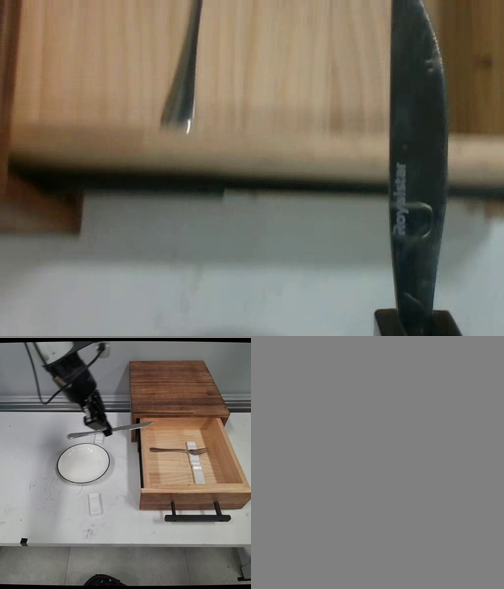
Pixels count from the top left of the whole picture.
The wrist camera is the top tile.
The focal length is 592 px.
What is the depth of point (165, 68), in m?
0.43
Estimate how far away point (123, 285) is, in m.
0.41
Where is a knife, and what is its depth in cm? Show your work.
Position in the image: (418, 167)
Opposite edges: (390, 174), (447, 174)
Size in pixels = 447 - 390 = 57 px
Actual size ≈ 1.6 cm
Distance from the camera = focal length * actual size / size in pixels = 592 * 1.6 / 57 = 16.6 cm
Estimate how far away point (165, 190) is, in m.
0.37
